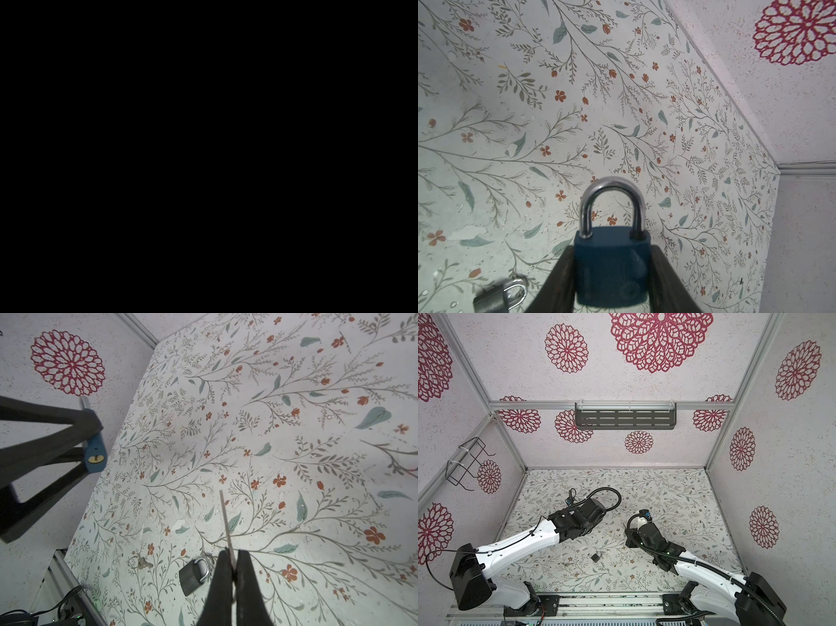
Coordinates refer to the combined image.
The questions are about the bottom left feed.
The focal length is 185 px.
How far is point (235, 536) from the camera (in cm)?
24.5
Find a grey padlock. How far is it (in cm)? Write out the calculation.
Pixel: (192, 577)
Edge pixels: (180, 585), (210, 562)
Size in pixels = √((210 - 180)² + (585 - 562)²) = 38 px
Actual size ≈ 5.0 cm
Depth = focal length × actual size / size in pixels = 185 × 5.0 / 38 = 24.3 cm
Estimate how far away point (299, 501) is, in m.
0.216
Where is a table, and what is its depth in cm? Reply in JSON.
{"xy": [344, 467], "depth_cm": 20.2}
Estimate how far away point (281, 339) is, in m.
0.328
